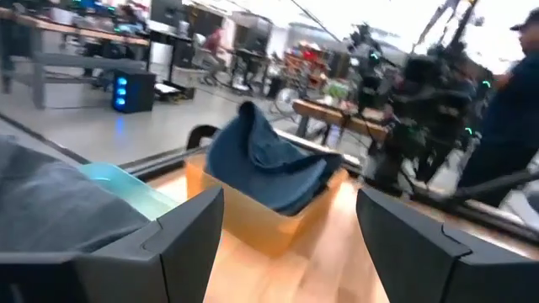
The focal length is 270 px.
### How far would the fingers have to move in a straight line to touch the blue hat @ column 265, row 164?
Looks like 0.354 meters.

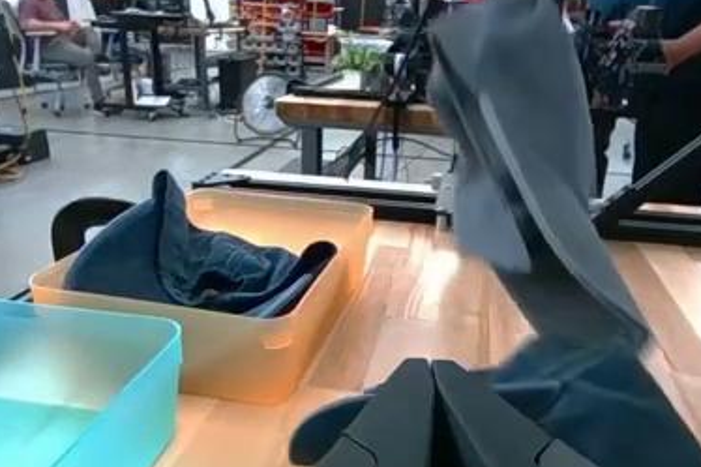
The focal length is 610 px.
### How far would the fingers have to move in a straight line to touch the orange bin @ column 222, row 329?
Looks like 0.287 meters.

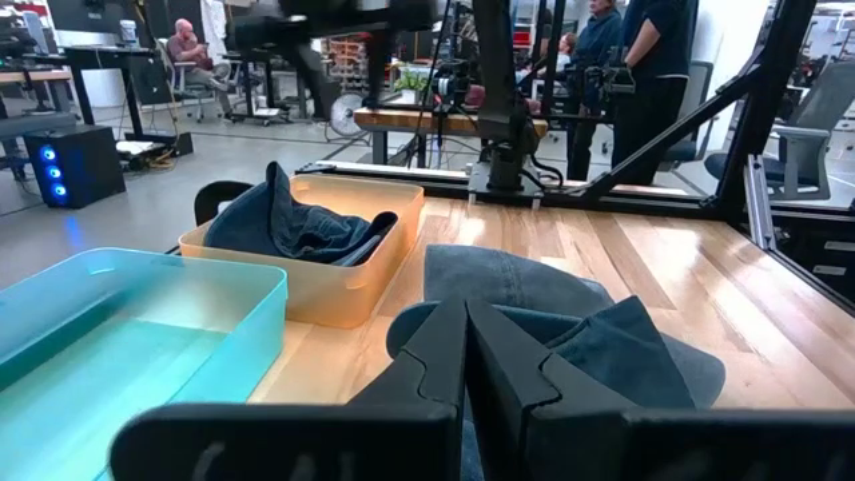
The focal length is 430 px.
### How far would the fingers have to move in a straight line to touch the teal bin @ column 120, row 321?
Looks like 0.408 meters.

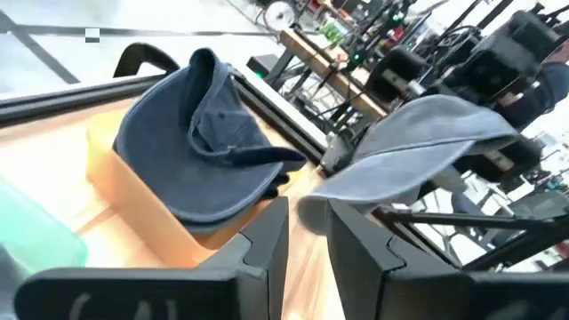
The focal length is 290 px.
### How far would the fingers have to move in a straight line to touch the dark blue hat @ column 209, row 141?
Looks like 0.286 meters.

